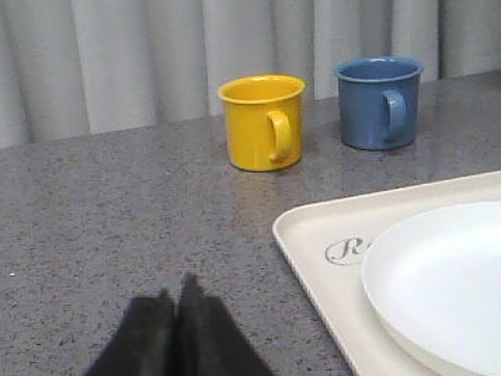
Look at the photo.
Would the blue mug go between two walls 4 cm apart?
No.
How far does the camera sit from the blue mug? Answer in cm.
60 cm.
